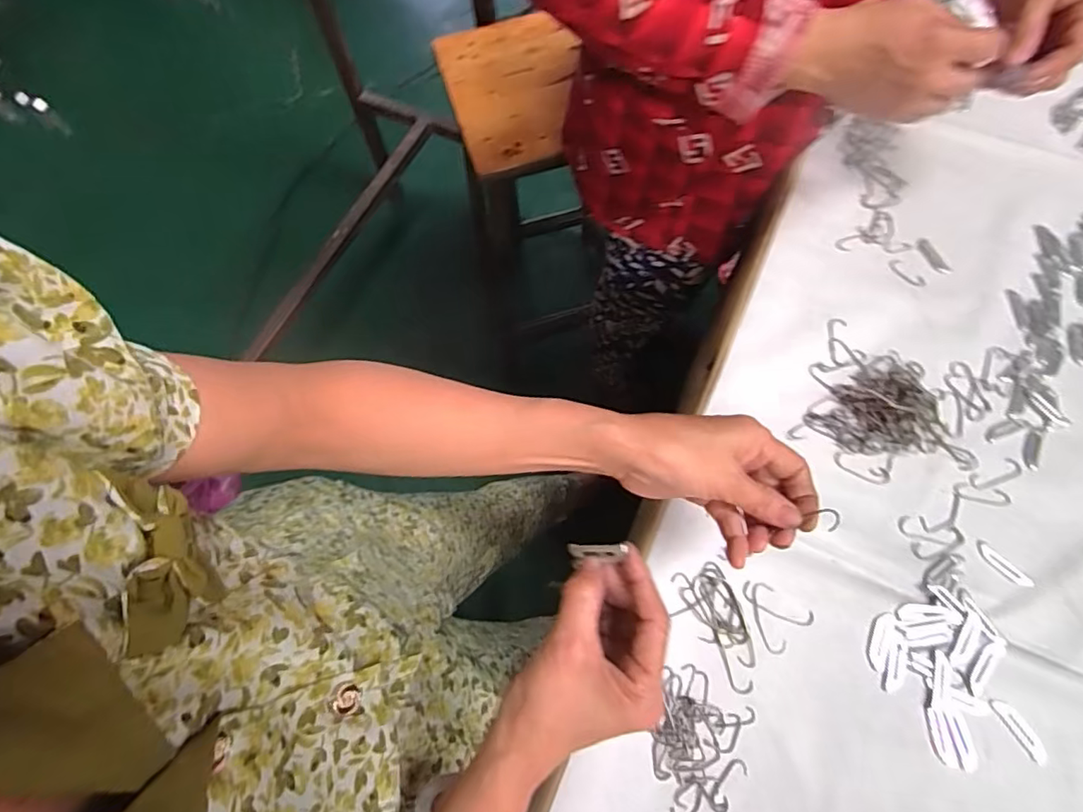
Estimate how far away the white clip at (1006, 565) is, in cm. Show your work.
Edges: (977, 544), (1032, 587)
True span: about 5.4 cm
Apparent span = sqrt((1032 - 977)^2 + (587 - 544)^2) = 70 px
Focal length: about 560 px
Depth = focal length * true span / apparent span = 560 * 5.4 / 70 = 43.2 cm
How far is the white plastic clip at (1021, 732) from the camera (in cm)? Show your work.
Edges: (993, 699), (1045, 765)
True span: about 5.8 cm
Apparent span = sqrt((1045 - 993)^2 + (765 - 699)^2) = 84 px
Depth = focal length * true span / apparent span = 560 * 5.8 / 84 = 38.7 cm
